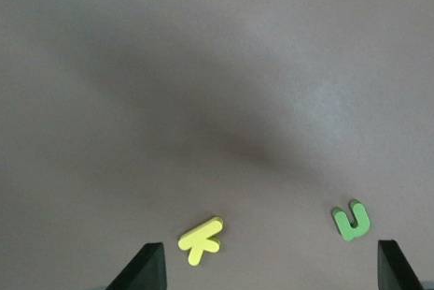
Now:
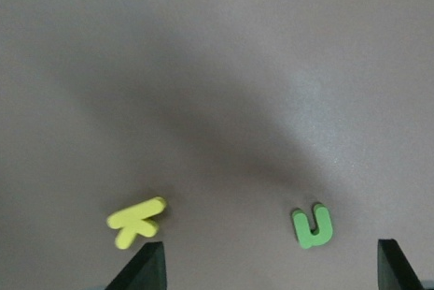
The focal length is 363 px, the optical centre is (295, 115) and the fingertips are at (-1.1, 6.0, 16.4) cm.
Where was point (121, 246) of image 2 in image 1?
[193, 263]
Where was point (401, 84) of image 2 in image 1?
[412, 83]
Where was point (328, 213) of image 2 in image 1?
[364, 208]
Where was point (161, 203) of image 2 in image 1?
[219, 222]
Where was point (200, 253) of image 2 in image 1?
[259, 258]
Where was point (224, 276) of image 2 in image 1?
[282, 273]
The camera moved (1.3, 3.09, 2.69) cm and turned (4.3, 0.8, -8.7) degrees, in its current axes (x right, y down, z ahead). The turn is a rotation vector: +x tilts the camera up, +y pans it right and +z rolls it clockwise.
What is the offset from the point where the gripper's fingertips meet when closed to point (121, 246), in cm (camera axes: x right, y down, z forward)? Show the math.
In image 1: (193, 263)
Lens distortion: small
Without the rotation = (193, 263) rotated by (-4.3, -0.8, 8.7) degrees = (160, 278)
Disparity in x = 160 - 121 = 39 px
Pixels from centre = 160 - 295 = -135 px
Depth = (focal length × move right - pixels from centre × move ahead) / disparity = (363 × 1.3 - (-135) × 2.69) / 39 = (471.9 - (-363.15)) / 39 = 835.05 / 39 = 21.4 cm
Right of the camera ≈ -10.4 cm
Down from the camera ≈ 7.8 cm
Offset = (right, down, depth) - fingertips = (-10.4, 7.8, 21.4) - (-1.1, 6.0, 16.4) = (-9.3, 1.8, 5.0) cm
If I closed now, would that point be between the fingertips? no
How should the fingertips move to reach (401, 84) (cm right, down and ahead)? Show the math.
In image 1: (412, 83)
Lens distortion: small
Without the rotation = (412, 83) rotated by (-4.3, -0.8, 8.7) degrees = (408, 128)
Disparity in y = 128 - 84 = 44 px
Pixels from centre = 128 - 115 = 13 px
Depth = (focal length × move down - pixels from centre × move ahead) / disparity = (363 × 3.09 - 13 × 2.69) / 44 = (1121.67 - 34.97) / 44 = 1086.7 / 44 = 24.7 cm
Right of the camera = (x - centre x) × depth / focal length = (401 - 295) × 24.7 / 363 = 7.2 cm
Down from the camera = (y - centre y) × depth / focal length = (84 - 115) × 24.7 / 363 = -2.1 cm
Offset = (right, down, depth) - fingertips = (7.2, -2.1, 24.7) - (-1.1, 6.0, 16.4) = (8.3, -8.1, 8.3) cm
If I closed now, would that point be between the fingertips? no
